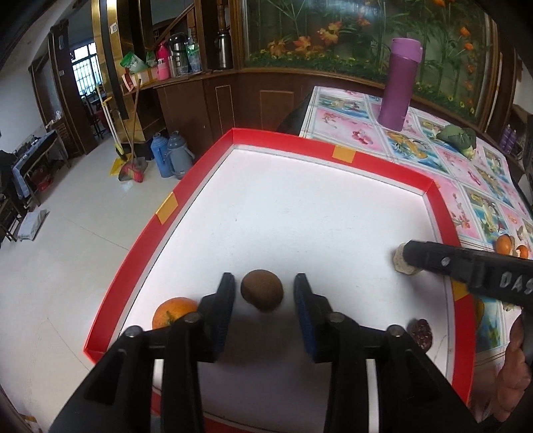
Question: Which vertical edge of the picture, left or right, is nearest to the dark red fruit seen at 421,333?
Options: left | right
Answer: right

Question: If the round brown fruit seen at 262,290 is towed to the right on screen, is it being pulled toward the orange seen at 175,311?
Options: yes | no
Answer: no

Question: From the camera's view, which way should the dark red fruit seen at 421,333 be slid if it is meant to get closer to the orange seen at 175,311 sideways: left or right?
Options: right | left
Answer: left

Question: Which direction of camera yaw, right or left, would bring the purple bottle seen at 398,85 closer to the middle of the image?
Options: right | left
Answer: right

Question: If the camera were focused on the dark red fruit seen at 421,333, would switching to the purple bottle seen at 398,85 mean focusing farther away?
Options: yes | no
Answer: yes

